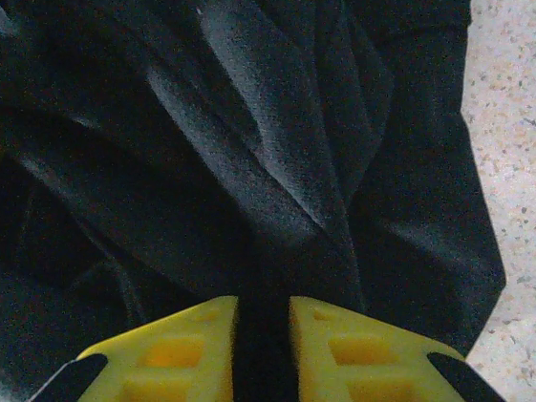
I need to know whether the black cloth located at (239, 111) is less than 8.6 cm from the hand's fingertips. Yes.
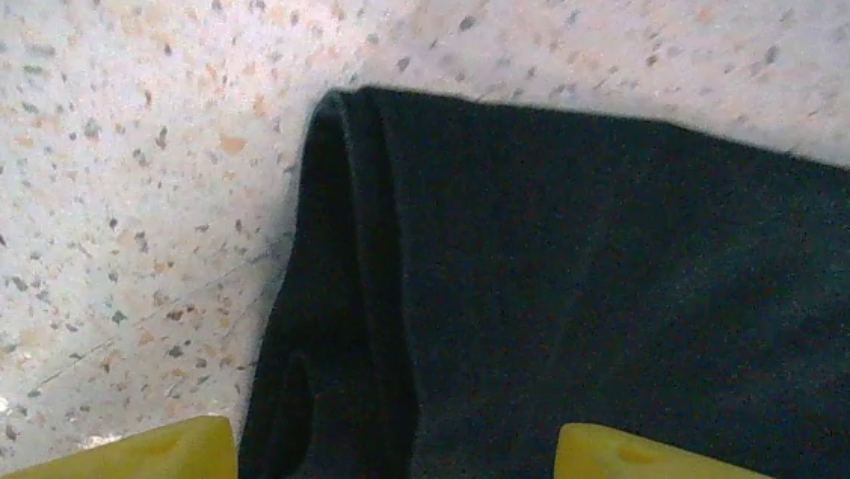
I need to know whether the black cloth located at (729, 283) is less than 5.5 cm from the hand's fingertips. No.
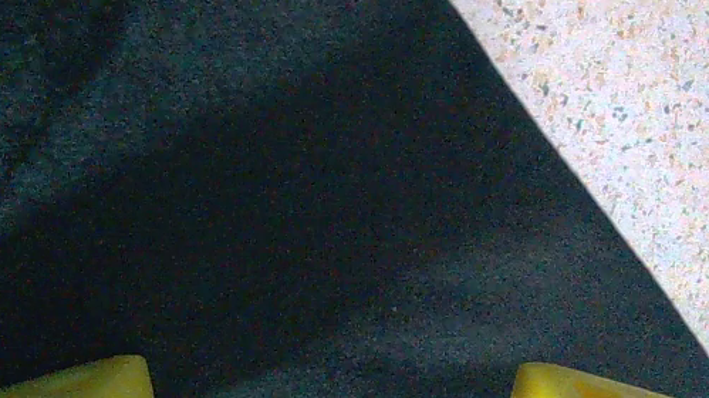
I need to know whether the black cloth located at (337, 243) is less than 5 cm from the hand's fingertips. Yes.
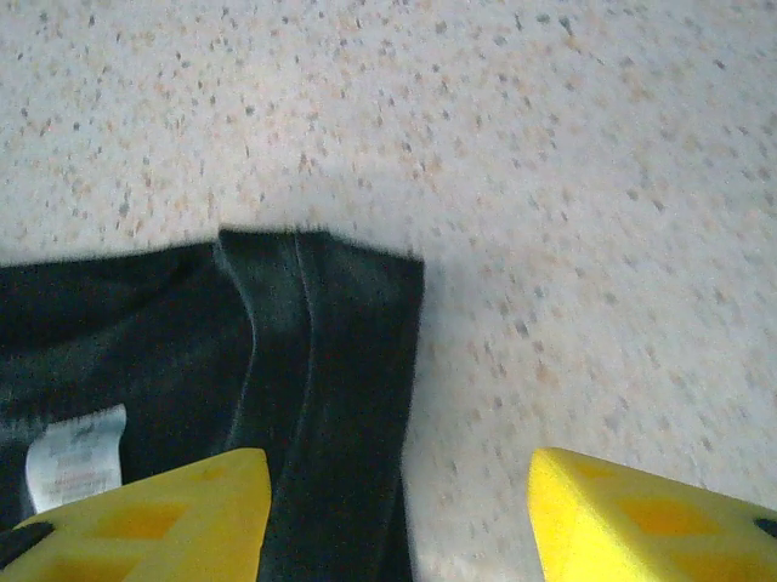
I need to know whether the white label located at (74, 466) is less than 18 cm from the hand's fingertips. Yes.
